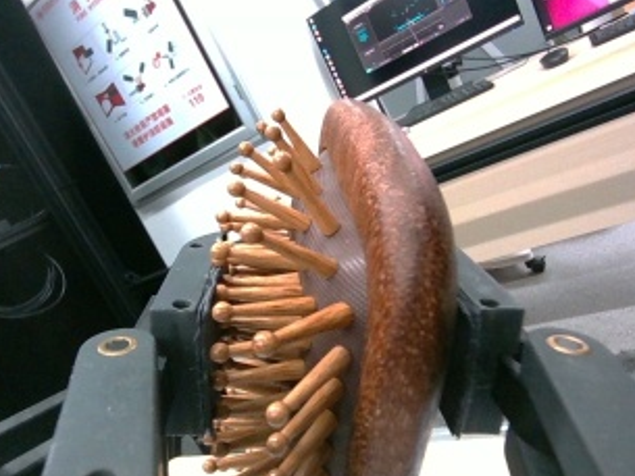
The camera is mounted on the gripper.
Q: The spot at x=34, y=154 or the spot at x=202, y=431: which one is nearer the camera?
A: The spot at x=202, y=431.
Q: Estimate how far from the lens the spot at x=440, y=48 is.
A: 148.6cm.
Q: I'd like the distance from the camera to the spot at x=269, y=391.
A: 8.7cm.
